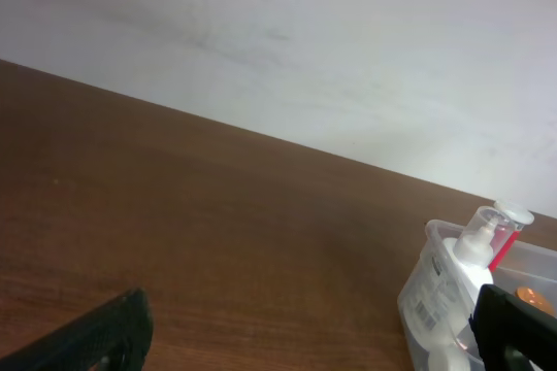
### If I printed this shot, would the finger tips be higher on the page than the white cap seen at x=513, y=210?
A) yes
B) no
B) no

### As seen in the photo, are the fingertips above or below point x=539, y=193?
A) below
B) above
A) below

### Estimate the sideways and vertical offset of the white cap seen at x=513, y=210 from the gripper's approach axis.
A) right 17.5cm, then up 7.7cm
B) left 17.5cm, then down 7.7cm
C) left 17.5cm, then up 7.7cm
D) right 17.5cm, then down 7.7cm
D) right 17.5cm, then down 7.7cm

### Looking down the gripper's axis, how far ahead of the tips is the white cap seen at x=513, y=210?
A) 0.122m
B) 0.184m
B) 0.184m

